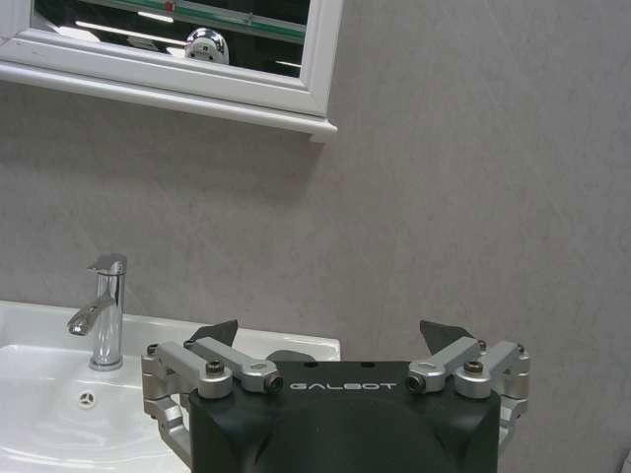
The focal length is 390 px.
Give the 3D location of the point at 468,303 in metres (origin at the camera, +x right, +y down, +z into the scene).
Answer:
(0.316, 0.128, 0.760)

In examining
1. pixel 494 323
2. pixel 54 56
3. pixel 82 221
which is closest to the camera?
pixel 54 56

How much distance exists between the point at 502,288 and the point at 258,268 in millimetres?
484

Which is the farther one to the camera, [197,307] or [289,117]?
[197,307]

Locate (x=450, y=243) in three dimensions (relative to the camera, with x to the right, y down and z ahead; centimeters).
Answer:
(27.0, 1.0, 74.1)

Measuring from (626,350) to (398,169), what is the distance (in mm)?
625

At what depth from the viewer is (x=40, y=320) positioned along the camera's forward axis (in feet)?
2.170

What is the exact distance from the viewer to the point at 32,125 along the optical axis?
2.108ft

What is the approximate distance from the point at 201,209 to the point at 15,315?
36.7 centimetres

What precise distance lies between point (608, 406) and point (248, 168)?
0.901 m

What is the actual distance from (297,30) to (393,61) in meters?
0.193

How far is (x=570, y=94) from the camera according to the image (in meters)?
0.719

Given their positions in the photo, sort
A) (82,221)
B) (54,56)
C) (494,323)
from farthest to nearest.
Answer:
1. (494,323)
2. (82,221)
3. (54,56)

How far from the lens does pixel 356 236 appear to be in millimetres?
723

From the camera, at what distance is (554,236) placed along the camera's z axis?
2.474ft

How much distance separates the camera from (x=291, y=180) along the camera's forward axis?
2.287 feet

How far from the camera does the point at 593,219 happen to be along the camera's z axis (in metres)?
0.755

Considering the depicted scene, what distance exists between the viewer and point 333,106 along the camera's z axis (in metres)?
0.686

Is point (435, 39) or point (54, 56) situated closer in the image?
point (54, 56)

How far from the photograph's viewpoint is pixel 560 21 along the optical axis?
2.294 ft

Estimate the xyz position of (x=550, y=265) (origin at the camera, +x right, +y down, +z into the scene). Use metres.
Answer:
(0.482, 0.054, 0.761)

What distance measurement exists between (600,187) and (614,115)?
0.455 ft

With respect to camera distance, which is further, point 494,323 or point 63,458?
point 494,323
